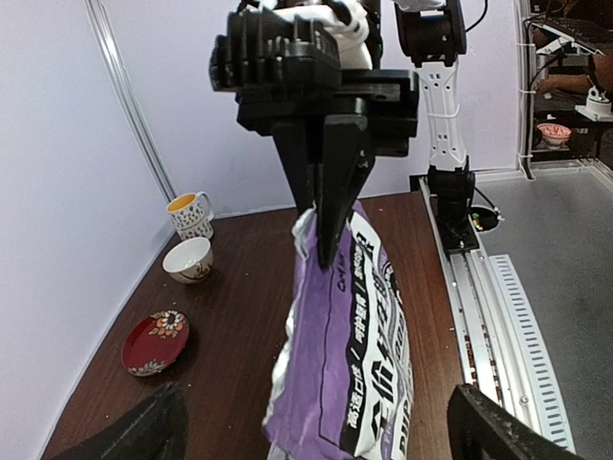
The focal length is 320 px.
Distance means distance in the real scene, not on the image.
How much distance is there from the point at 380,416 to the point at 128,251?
0.792 m

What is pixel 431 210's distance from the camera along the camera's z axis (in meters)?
0.689

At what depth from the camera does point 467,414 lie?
7.8cm

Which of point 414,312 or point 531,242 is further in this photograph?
point 531,242

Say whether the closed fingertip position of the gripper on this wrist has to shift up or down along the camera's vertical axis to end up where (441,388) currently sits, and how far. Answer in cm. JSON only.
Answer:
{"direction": "down", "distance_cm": 14.1}

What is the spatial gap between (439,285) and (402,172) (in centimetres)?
39.4

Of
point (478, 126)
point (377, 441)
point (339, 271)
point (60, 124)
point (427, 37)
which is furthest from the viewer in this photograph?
point (478, 126)

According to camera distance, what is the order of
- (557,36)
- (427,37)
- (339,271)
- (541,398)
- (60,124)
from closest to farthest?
1. (339,271)
2. (541,398)
3. (427,37)
4. (557,36)
5. (60,124)

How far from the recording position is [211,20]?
0.627 m

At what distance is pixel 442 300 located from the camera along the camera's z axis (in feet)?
1.590

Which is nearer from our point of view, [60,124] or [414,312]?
[414,312]

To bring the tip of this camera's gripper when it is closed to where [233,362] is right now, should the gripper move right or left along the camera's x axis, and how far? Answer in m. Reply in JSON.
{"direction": "left", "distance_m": 0.133}

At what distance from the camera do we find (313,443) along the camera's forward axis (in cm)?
10.7

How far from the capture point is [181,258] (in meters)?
0.689

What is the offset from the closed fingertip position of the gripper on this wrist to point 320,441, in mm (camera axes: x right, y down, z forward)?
(1, 27, 18)

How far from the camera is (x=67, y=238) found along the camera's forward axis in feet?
1.849

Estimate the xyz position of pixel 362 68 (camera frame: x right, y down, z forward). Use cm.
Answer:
(2.4, -8.8, 14.9)

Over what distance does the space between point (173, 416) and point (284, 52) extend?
0.113 m

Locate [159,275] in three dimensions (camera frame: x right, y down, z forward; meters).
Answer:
(-0.389, 0.089, 0.740)

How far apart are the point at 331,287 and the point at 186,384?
41.7 cm

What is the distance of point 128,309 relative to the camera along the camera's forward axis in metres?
0.660

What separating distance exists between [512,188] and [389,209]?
1.047ft

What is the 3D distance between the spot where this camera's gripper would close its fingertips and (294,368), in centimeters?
2.9

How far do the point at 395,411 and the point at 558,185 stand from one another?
76.5cm

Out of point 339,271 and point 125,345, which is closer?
point 339,271

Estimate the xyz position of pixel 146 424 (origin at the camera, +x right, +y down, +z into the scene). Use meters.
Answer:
(-0.045, 0.049, 0.067)

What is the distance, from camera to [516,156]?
716 millimetres
